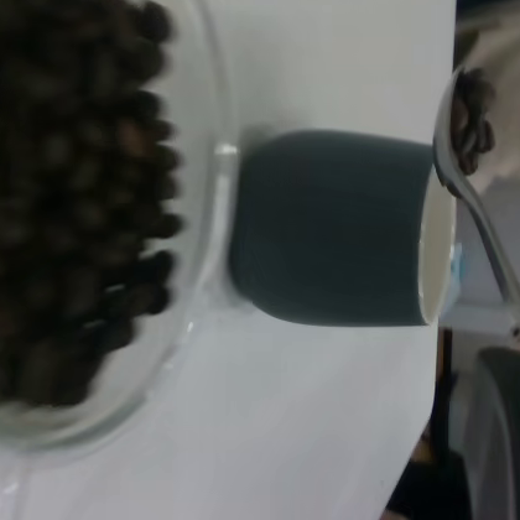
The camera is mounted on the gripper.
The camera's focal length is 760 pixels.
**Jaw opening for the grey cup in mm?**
85 millimeters

